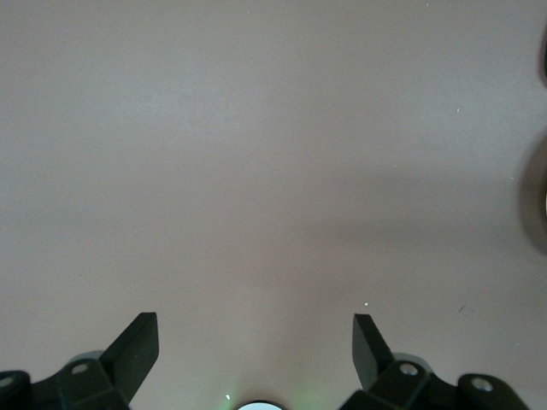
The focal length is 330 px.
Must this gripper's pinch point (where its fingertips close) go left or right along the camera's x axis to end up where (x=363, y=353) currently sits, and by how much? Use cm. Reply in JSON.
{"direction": "right", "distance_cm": 4.6}

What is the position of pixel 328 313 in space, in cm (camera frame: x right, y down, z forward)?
(10.5, 21.1, 66.3)

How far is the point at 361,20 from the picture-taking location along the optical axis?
1.795ft

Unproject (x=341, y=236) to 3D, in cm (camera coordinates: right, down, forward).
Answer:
(12.3, 5.2, 62.7)

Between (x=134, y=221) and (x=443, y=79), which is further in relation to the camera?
(x=134, y=221)

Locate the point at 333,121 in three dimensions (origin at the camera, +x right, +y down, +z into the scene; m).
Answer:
(0.101, -0.153, 0.583)

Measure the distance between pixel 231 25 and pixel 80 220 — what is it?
0.46 meters

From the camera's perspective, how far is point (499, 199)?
601 millimetres

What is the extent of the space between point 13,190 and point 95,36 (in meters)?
0.33

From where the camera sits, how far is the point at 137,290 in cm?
66.9

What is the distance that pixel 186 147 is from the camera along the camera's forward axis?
0.60 meters

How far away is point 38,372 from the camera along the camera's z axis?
0.72m

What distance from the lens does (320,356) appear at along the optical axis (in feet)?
2.24

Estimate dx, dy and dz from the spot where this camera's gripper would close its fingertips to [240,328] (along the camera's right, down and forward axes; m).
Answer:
(-0.063, 0.183, 0.513)

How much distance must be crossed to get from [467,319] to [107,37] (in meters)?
0.85

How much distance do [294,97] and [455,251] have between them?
0.42 m

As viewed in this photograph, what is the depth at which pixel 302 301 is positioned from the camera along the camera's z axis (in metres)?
0.66

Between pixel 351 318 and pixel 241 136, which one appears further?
pixel 351 318

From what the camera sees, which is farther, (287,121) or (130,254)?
(130,254)

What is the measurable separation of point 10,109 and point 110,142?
0.625 feet

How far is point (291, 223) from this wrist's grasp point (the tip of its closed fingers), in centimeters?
46.4

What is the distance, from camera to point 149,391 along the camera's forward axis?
2.357 ft

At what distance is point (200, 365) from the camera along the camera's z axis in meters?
0.70

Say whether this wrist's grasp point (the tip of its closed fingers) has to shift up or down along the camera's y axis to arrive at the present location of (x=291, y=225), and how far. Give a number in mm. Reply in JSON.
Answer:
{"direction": "up", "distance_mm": 30}

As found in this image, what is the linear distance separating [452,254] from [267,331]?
1.294ft
